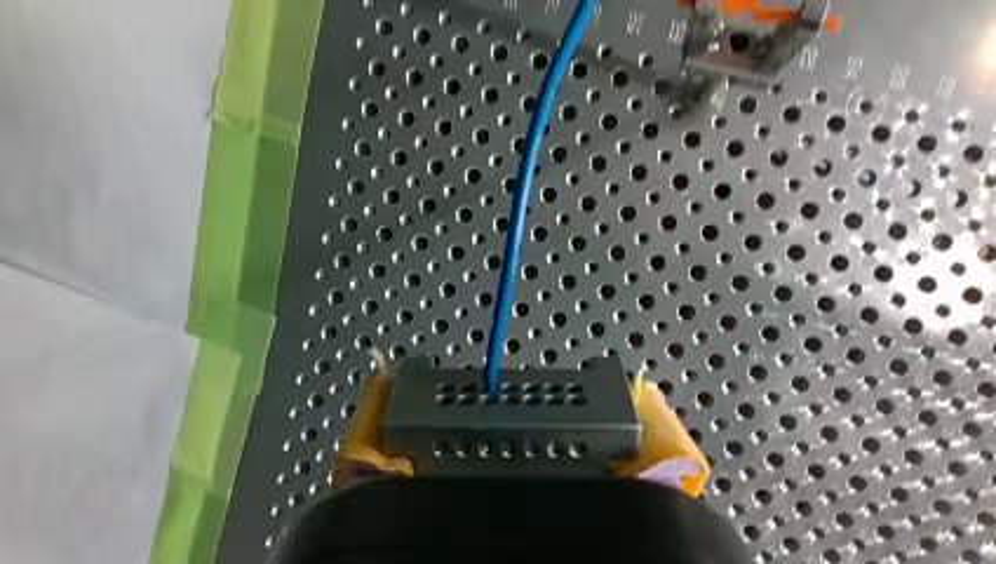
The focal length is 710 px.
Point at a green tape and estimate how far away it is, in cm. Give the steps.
Position in the image: (252, 177)
Edges: (194, 275), (276, 287)
Apparent size = √((276 - 194)² + (287 - 275)²) = 83 px
True size ≈ 4.8 cm
Depth = focal length · true size / apparent size = 710 · 4.8 / 83 = 41.1 cm
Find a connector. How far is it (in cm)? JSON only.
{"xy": [510, 407], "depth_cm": 11.3}
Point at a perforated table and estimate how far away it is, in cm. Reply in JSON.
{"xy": [823, 292], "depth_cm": 33.6}
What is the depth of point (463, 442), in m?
0.11
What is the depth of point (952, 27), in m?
0.31
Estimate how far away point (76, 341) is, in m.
0.42
